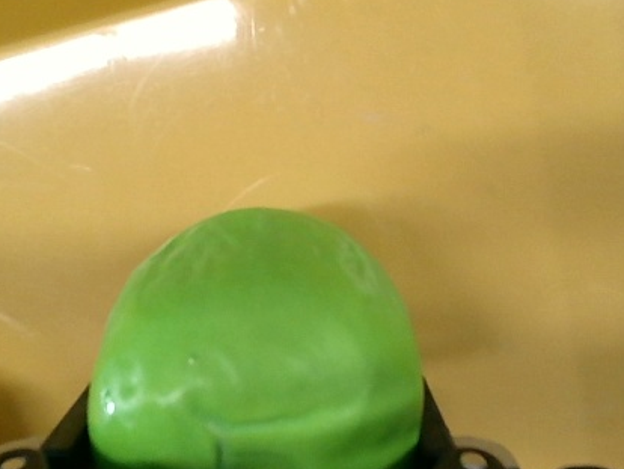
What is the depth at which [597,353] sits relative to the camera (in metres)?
0.17

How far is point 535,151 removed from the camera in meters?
0.16

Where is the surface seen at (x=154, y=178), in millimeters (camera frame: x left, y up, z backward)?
(47, 17, -171)

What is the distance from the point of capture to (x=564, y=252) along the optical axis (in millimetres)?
166

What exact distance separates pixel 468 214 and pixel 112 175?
0.343ft

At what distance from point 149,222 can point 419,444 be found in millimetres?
99

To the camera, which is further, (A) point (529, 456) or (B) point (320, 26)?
(A) point (529, 456)

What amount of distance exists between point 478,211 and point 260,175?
6.3 cm

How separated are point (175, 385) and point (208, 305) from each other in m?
0.02

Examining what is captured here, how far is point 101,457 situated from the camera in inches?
4.80

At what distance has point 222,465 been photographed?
118 mm

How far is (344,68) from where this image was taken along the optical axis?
0.16m

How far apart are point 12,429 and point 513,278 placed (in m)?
0.17

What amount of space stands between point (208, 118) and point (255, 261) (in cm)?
5.7

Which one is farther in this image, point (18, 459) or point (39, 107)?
point (39, 107)

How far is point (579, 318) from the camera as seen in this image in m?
0.17

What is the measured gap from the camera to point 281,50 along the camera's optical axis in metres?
0.16

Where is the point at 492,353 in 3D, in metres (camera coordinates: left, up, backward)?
(-0.052, -0.034, -0.174)

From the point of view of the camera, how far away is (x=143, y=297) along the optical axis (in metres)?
0.13

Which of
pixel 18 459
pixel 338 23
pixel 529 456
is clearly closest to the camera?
pixel 18 459

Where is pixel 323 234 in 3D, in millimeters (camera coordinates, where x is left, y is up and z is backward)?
(-3, 0, -139)

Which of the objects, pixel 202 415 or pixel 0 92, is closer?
pixel 202 415

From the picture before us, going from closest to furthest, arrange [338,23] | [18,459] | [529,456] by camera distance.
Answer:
1. [18,459]
2. [338,23]
3. [529,456]
